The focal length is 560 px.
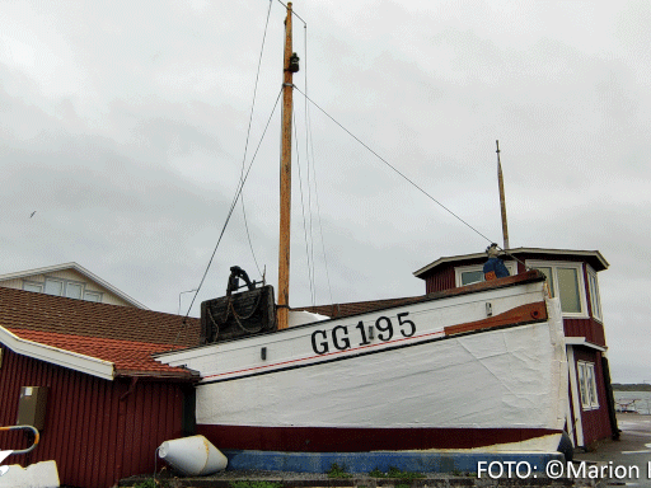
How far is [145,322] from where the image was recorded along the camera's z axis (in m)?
14.9

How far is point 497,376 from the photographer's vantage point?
7422 mm

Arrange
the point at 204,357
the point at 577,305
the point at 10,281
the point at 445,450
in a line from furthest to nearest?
the point at 10,281, the point at 577,305, the point at 204,357, the point at 445,450

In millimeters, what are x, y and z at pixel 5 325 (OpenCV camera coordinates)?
(-5951, 1528, 10389)

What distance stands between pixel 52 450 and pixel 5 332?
2264mm

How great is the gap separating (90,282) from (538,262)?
651 inches

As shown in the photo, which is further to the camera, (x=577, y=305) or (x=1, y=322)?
(x=577, y=305)

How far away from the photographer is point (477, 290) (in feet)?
25.1

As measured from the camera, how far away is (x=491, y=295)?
24.9 feet

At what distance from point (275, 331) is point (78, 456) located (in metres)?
3.71

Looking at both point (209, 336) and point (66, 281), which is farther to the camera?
point (66, 281)

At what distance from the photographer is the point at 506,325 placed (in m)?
7.44

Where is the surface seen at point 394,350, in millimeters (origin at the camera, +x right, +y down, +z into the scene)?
(964, 1478, 7873)

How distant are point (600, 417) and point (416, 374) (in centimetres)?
1041

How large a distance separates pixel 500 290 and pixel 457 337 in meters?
0.85

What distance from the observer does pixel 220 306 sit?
385 inches

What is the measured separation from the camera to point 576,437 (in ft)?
44.0

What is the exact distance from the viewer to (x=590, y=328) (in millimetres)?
14625

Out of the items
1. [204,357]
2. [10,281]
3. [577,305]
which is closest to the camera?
[204,357]

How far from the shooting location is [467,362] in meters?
7.54

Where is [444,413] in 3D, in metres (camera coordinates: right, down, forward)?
(1.60, 2.29, 7.65)

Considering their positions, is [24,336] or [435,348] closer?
[435,348]

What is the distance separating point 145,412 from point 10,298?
5.52m
